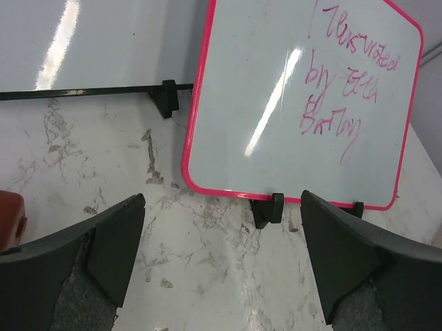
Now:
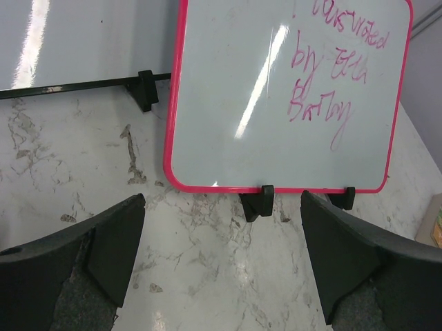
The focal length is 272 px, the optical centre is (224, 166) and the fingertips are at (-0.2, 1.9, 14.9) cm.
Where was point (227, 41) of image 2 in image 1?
[246, 56]
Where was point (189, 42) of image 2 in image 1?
[212, 54]
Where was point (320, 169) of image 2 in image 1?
[329, 182]
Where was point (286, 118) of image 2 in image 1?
[299, 131]
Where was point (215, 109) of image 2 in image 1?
[232, 118]
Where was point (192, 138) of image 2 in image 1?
[209, 144]
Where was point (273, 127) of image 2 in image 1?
[286, 138]
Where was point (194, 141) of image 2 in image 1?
[211, 146]
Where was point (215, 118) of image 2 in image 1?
[232, 127]
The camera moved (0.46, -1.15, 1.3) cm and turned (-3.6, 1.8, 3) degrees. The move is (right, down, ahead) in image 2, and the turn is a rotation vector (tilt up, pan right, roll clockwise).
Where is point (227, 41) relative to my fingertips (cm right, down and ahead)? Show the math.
In image 1: (246, 56)
Lens distortion: small
With the camera's turn undone = (246, 56) rotated by (3.6, -1.8, -3) degrees = (232, 35)
Shift in y = 35 - 41 = -6 px, too small to triangulate
Depth by eye ≈ 23.6 cm
Right of the camera ≈ 0.2 cm
Down from the camera ≈ -11.0 cm
From the fingertips = (right, down, depth) - fingertips = (0.2, -11.0, 23.6) - (-0.2, 1.9, 14.9) = (0.4, -12.9, 8.7) cm
Between the fingers? no
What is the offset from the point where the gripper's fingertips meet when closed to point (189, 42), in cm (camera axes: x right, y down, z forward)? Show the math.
In image 1: (212, 54)
Lens distortion: small
With the camera's turn undone = (212, 54) rotated by (3.6, -1.8, -3) degrees = (196, 34)
Shift in y = 34 - 42 = -8 px, too small to triangulate
Depth by eye ≈ 21.8 cm
Right of the camera ≈ -2.9 cm
Down from the camera ≈ -10.1 cm
From the fingertips = (right, down, depth) - fingertips = (-2.9, -10.1, 21.8) - (-0.2, 1.9, 14.9) = (-2.7, -12.0, 6.9) cm
Between the fingers? no
